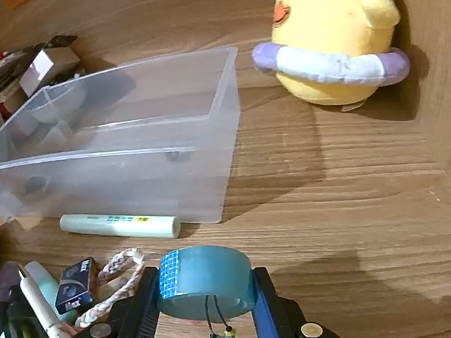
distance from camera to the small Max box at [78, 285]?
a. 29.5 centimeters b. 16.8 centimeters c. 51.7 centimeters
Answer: b
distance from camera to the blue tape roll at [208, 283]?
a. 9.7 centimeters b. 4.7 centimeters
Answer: a
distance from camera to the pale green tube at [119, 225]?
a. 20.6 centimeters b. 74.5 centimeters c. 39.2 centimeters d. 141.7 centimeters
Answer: a
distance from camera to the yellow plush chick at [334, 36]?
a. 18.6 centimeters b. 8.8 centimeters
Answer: a
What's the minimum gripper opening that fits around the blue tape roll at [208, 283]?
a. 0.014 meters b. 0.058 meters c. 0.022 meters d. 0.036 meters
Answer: d
